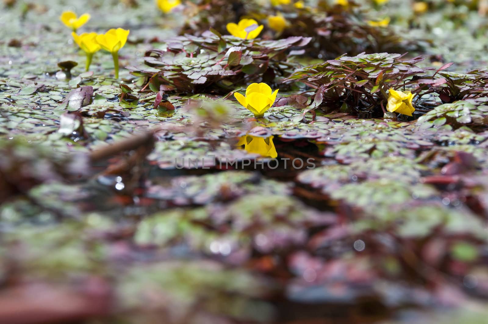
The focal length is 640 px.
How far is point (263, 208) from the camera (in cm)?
26.9
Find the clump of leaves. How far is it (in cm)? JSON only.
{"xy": [217, 61], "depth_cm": 39.7}
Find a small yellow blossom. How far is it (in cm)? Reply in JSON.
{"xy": [113, 44], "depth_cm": 40.0}
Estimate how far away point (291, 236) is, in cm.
26.2
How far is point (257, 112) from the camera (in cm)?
36.7
